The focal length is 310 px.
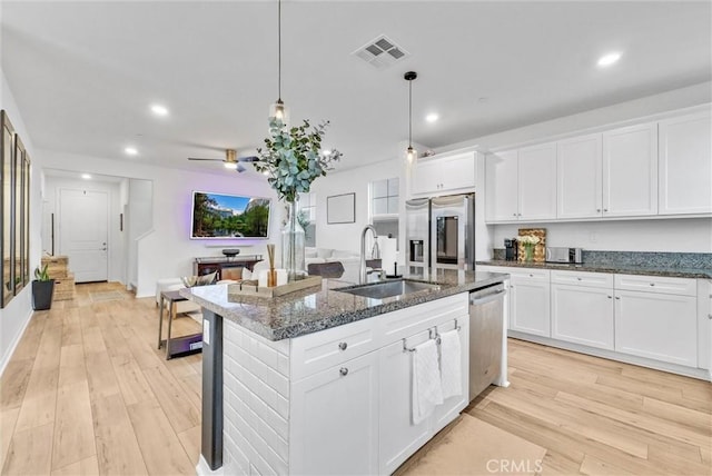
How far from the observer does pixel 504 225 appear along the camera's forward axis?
4266mm

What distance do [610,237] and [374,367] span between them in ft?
11.5

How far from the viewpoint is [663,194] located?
296 cm

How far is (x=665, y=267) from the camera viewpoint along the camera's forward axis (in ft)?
10.1

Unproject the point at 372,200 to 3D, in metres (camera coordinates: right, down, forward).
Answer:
(0.32, -0.74, 6.20)

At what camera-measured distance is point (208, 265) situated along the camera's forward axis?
657 centimetres

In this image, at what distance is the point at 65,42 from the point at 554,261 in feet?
16.5

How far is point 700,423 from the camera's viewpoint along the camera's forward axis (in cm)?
204

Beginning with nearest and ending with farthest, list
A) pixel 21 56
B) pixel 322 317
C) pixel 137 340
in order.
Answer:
pixel 322 317
pixel 21 56
pixel 137 340

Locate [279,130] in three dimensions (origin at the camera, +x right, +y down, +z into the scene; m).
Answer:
(-0.36, -0.51, 1.49)

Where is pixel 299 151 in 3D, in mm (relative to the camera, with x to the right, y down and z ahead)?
(-279, -428, 1554)

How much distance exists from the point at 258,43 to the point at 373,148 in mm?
2939

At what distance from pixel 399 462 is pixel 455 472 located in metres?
0.31

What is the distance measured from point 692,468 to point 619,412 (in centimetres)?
53

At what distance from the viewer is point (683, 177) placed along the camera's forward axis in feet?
9.41

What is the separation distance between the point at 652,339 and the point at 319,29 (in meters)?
3.80

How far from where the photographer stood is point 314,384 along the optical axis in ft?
3.79

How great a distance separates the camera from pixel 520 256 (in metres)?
3.99

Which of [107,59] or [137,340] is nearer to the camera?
[107,59]

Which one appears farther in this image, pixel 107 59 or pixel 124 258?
pixel 124 258

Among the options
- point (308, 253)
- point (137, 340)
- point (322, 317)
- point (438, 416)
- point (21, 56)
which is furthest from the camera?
point (308, 253)

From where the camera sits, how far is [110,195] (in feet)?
27.3

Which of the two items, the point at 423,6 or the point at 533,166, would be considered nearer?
the point at 423,6
